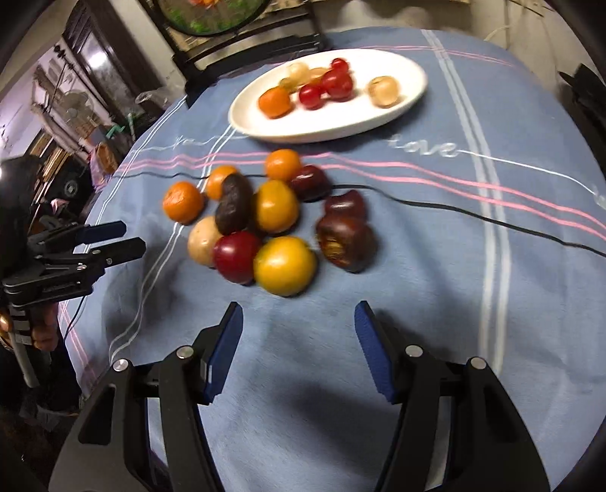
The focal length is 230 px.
Grasp planning: width of the yellow fruit located at 285,265?
(a) 27 millimetres (b) 19 millimetres (c) 38 millimetres (d) 14 millimetres
c
Work out how far the red speckled fruit located at 236,250 is from the camera's viewpoint.
(a) 160 millimetres (b) 57 millimetres (c) 96 millimetres (d) 34 millimetres
a
camera to the small red tomato located at 310,94 distance pls
(a) 232 millimetres (b) 348 millimetres
a
